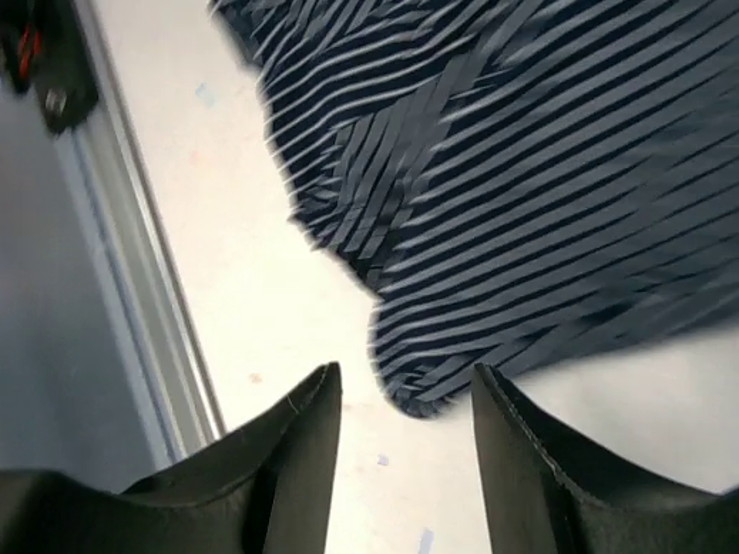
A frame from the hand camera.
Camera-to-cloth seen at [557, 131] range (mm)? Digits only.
184
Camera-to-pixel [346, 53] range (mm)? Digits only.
236
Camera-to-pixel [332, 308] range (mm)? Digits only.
279
